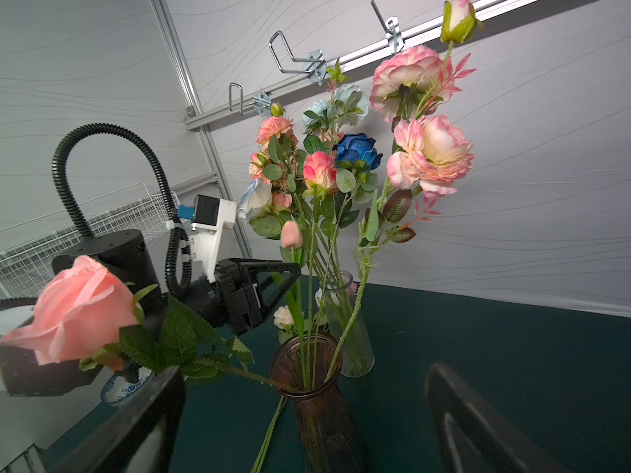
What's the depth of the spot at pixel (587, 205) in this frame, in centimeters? roughly 52 cm
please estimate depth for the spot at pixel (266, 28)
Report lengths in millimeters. roughly 713 mm
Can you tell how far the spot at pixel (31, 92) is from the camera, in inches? roughly 24 in
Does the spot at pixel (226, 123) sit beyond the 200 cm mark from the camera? no
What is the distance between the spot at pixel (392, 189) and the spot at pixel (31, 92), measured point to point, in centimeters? roughly 90 cm
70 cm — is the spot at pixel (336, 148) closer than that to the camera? yes
